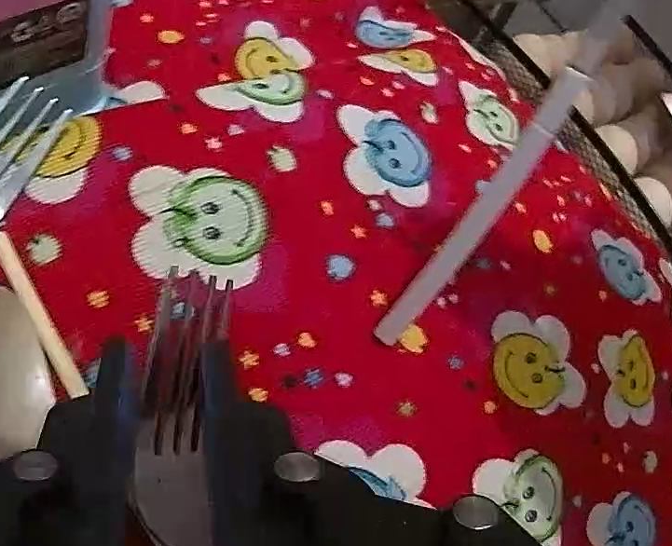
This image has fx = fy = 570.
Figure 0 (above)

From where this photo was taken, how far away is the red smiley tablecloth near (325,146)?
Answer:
18.1 centimeters or so.
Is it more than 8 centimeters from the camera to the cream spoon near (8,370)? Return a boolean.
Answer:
True
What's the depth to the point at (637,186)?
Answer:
Depth: 32.3 centimeters.
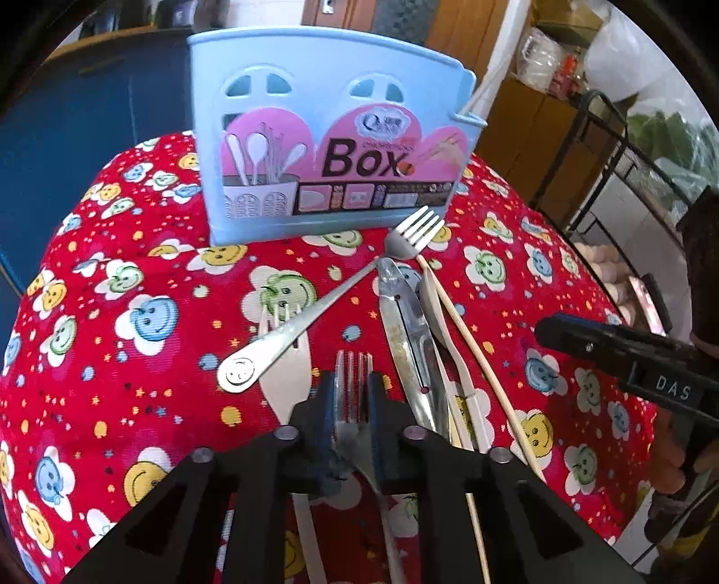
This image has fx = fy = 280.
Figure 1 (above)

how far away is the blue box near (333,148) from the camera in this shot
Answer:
Roughly 13.1 centimeters.
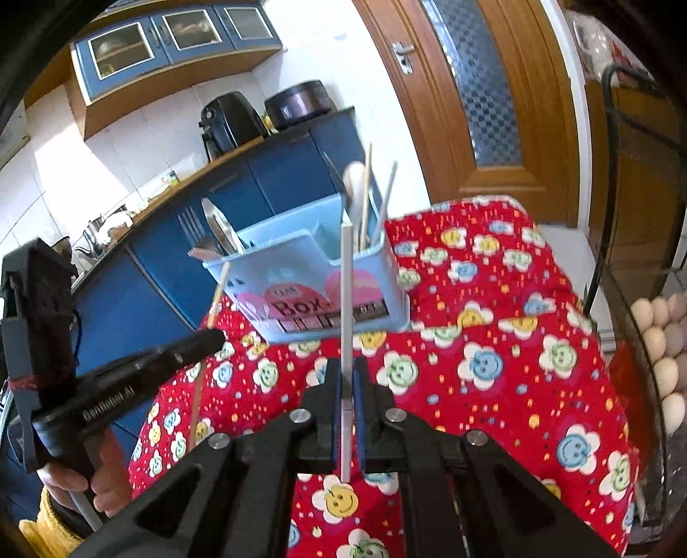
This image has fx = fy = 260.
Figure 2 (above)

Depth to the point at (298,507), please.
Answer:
16.3 centimeters, roughly.
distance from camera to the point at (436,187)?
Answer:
Close to 126.2 centimeters.
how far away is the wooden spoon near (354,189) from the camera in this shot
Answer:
About 22.6 centimeters.
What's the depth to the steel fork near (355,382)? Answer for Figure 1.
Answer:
I'd say 12.3 centimeters.
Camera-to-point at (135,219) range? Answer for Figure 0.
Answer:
14.5 centimeters from the camera.
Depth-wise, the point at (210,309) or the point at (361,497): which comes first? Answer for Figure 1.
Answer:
The point at (361,497) is in front.
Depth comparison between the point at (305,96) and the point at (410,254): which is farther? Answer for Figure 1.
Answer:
It's the point at (410,254).
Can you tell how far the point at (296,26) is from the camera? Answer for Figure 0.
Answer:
That's 23.1 centimeters.
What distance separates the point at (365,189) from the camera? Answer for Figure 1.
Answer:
16.3 centimeters, roughly.
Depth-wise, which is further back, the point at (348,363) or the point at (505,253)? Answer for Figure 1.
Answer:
The point at (505,253) is deeper.
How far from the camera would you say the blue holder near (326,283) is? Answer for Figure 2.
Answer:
It's 23.7 centimeters away.
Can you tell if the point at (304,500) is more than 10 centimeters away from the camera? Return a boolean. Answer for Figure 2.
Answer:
True
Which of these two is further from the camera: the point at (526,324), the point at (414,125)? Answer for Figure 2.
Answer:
The point at (414,125) is further away.
